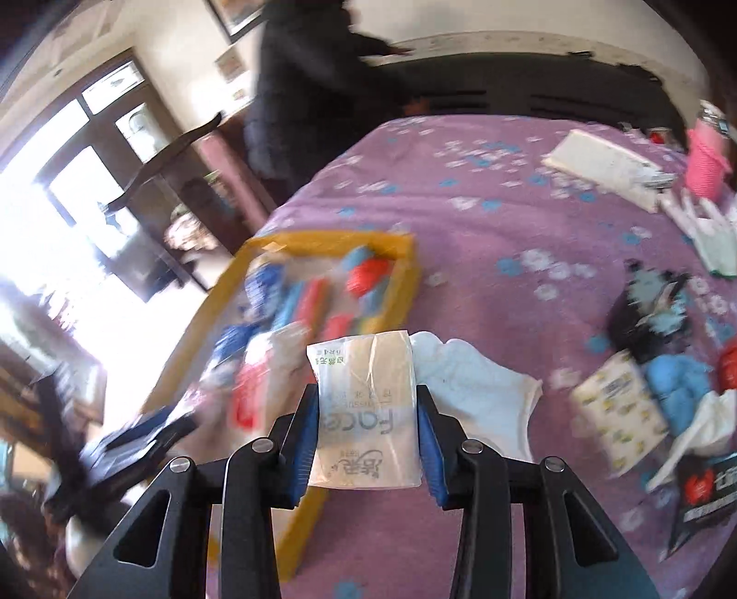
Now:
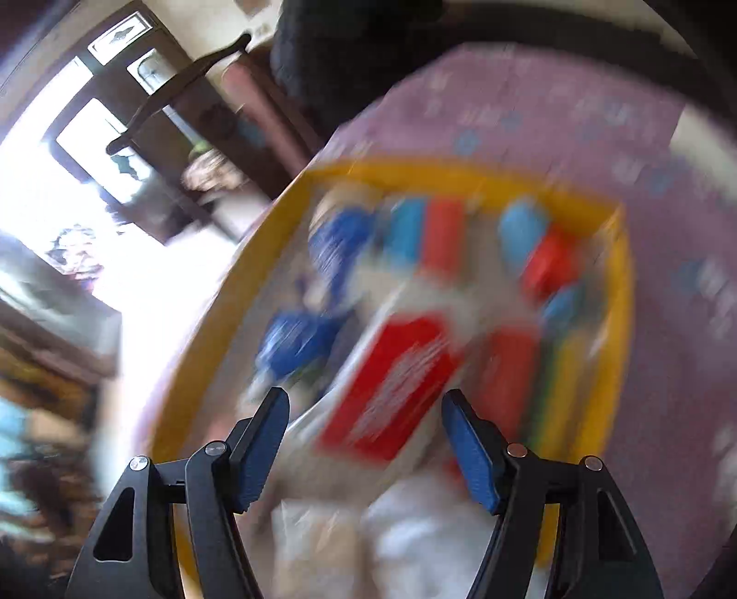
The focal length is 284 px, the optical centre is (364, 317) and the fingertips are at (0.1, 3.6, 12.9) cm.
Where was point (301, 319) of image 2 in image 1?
[240, 324]
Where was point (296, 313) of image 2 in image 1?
[237, 322]
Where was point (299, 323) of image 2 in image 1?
[238, 326]
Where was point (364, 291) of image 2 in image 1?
[275, 310]
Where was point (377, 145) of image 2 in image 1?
[298, 218]
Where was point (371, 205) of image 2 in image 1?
[284, 259]
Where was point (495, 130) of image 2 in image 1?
[377, 196]
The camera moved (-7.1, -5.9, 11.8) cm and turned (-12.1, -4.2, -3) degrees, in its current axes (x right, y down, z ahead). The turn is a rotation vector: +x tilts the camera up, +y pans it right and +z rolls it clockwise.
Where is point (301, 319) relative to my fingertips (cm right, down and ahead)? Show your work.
Match in image 1: (240, 324)
Lens distortion: small
With the camera's turn undone = (240, 324) rotated by (12.1, 4.2, 3) degrees = (263, 258)
Disparity in y = 258 − 319 = -61 px
Pixels from centre = 258 − 317 = -59 px
Depth = (focal length × move down − pixels from centre × move ahead) ÷ disparity = (284 × (-5.9) − (-59) × 11.8) ÷ (-61) = (-1675.6 − (-696.2)) ÷ (-61) = -979.4 ÷ (-61) = 16.1 cm
Right of the camera = (x − centre x) × depth ÷ focal length = (301 − 364) × 16.1 ÷ 284 = -3.6 cm
Down from the camera = (y − centre y) × depth ÷ focal length = (319 − 317) × 16.1 ÷ 284 = 0.1 cm
Offset = (right, down, depth) − fingertips = (-3.6, 0.1, 16.1) − (0.1, 3.6, 12.9) = (-3.7, -3.5, 3.2) cm
Would the fingertips close on that exact spot? no
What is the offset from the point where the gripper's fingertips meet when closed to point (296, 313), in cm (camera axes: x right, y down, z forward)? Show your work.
Match in image 1: (237, 322)
Lens distortion: small
With the camera's turn undone = (237, 322) rotated by (12.1, 4.2, 3) degrees = (260, 256)
Disparity in y = 256 − 313 = -57 px
Pixels from centre = 256 − 317 = -61 px
Depth = (focal length × move down − pixels from centre × move ahead) ÷ disparity = (284 × (-5.9) − (-61) × 11.8) ÷ (-57) = (-1675.6 − (-719.8)) ÷ (-57) = -955.8 ÷ (-57) = 16.8 cm
Right of the camera = (x − centre x) × depth ÷ focal length = (296 − 364) × 16.8 ÷ 284 = -4.0 cm
Down from the camera = (y − centre y) × depth ÷ focal length = (313 − 317) × 16.8 ÷ 284 = -0.2 cm
Offset = (right, down, depth) − fingertips = (-4.0, -0.2, 16.8) − (0.1, 3.6, 12.9) = (-4.1, -3.8, 3.9) cm
Would the fingertips close on that exact spot? no
